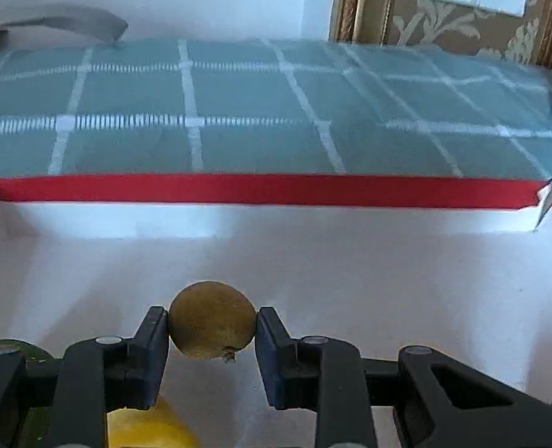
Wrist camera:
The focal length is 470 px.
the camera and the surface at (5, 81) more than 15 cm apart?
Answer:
yes
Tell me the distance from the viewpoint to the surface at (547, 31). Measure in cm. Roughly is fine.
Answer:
About 61 cm from the camera.
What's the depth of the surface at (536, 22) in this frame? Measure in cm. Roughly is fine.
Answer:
The surface at (536, 22) sits about 60 cm away.
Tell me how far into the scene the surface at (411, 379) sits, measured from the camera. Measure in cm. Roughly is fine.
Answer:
It's about 9 cm away.
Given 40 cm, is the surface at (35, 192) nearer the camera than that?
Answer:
yes
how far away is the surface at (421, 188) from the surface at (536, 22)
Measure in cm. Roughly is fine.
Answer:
They're about 57 cm apart.
